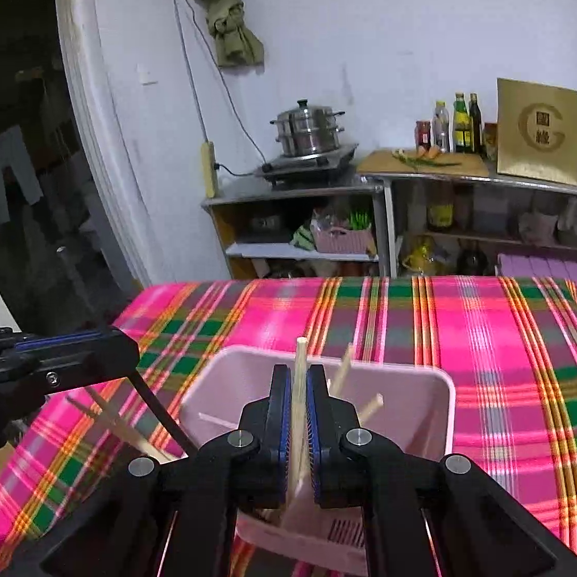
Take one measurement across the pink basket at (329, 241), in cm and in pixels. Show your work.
Actual size ≈ 22.2 cm
Edge pixels: (314, 240), (373, 241)
Size in pixels = √((373 - 314)² + (241 - 240)²) = 59 px
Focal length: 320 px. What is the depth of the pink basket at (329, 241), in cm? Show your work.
Depth = focal length × actual size / size in pixels = 320 × 22.2 / 59 = 120.4 cm
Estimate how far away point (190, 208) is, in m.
1.204
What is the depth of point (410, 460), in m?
0.070
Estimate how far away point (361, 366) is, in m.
0.174
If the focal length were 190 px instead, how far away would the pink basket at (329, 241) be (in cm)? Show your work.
Depth = focal length × actual size / size in pixels = 190 × 22.2 / 59 = 71.5 cm
